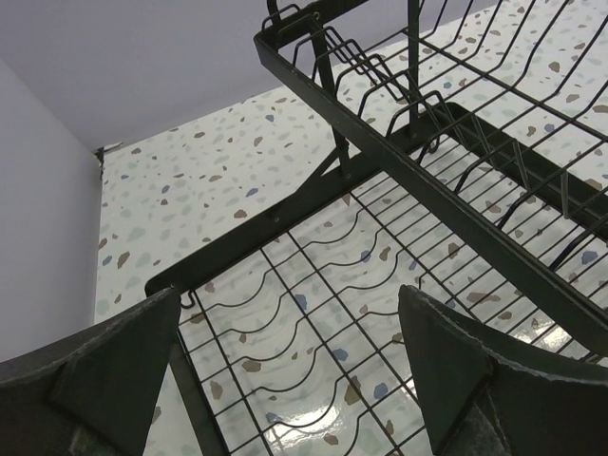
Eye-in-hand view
### At what distance from the camera does point (360, 368) appear?
35.5 cm.

### Compared with point (440, 358), is point (9, 319) closer to the camera? (Y/N)
N.

### In terms of distance from the camera, by what margin does point (357, 86) exceed point (387, 401)?
26.4 cm.

### Which of point (522, 255) and point (579, 130) is at the front, depth-wise?
Point (522, 255).

